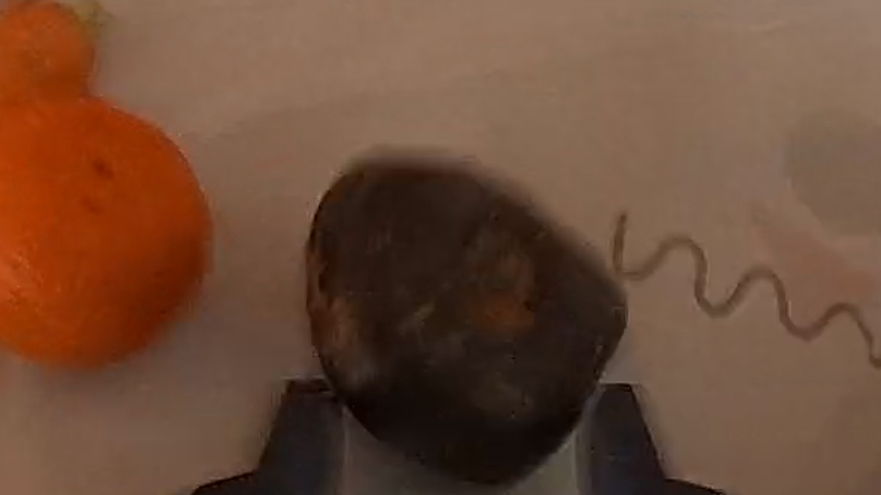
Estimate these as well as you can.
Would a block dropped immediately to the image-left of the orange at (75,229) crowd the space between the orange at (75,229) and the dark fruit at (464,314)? no
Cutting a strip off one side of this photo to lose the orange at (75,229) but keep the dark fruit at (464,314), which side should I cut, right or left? left
